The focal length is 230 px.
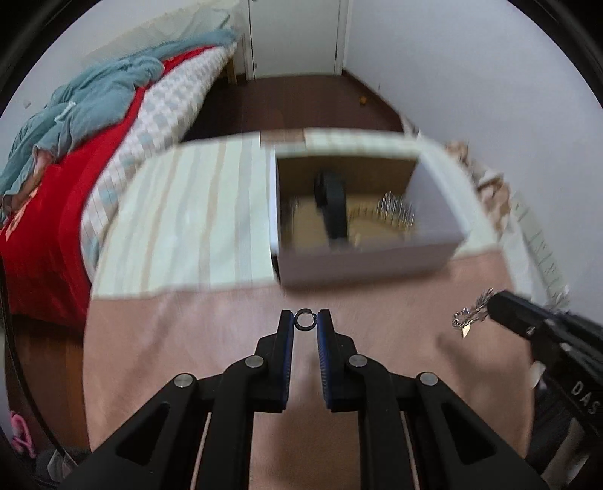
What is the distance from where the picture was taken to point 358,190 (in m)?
0.28

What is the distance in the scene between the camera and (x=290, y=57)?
156.5cm

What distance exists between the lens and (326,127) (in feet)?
3.87

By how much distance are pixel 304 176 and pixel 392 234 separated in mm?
122

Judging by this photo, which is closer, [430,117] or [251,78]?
[430,117]

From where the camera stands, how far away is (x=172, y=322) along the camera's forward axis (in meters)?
0.20

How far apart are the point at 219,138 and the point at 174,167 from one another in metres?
0.99

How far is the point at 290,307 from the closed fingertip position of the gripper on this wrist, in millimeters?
87

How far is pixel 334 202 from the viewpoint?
8.80 inches

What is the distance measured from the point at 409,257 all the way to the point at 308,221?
0.12m

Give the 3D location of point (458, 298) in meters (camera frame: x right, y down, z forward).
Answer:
(0.178, 0.049, 0.220)

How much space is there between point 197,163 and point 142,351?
0.920ft

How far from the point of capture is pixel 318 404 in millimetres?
171

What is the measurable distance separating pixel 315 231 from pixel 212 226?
122 mm

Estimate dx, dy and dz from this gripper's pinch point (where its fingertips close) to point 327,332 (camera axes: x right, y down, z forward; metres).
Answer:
(0.011, 0.000, -0.029)

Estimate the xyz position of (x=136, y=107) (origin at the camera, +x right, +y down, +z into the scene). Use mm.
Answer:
(-450, -400, 399)

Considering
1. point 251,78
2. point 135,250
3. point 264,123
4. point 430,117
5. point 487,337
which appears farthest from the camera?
point 251,78

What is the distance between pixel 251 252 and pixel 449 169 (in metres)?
0.35

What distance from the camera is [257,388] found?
7.1cm

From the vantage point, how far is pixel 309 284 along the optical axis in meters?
0.22

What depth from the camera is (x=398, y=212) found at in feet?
0.89

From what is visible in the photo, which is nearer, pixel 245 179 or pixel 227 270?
pixel 227 270

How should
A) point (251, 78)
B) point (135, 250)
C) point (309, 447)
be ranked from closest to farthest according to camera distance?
point (309, 447) < point (135, 250) < point (251, 78)

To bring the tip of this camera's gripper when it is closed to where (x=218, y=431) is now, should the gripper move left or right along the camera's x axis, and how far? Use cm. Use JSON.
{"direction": "left", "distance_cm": 2.3}

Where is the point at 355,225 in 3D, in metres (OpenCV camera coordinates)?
(0.061, -0.035, 0.262)

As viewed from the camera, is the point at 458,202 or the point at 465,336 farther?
the point at 458,202

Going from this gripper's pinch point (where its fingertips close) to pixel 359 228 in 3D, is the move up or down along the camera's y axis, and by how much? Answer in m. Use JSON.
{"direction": "up", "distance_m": 0.067}
